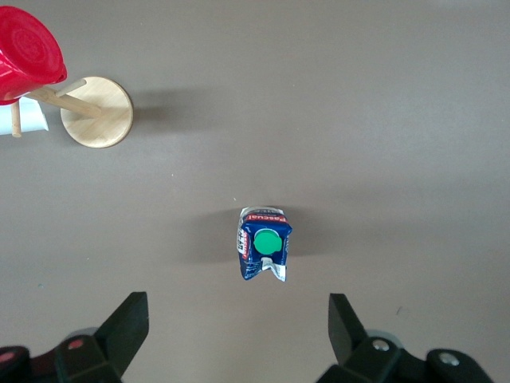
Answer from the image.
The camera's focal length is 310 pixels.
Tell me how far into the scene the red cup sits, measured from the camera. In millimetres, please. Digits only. 282
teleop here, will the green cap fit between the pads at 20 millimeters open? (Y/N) N
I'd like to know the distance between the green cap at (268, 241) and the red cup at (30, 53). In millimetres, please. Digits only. 313
